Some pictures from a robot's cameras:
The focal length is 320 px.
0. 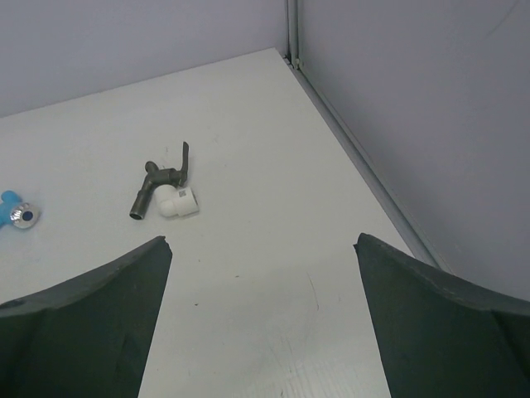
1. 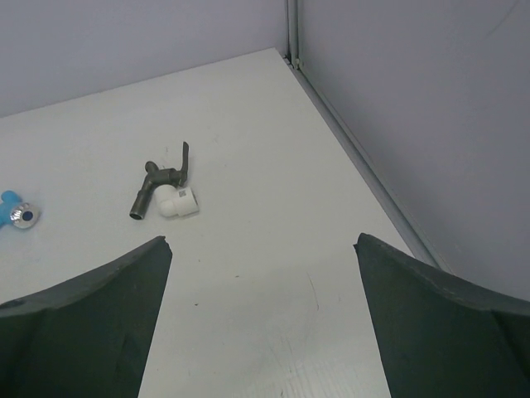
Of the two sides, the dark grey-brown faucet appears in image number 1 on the left.
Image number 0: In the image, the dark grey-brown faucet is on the left.
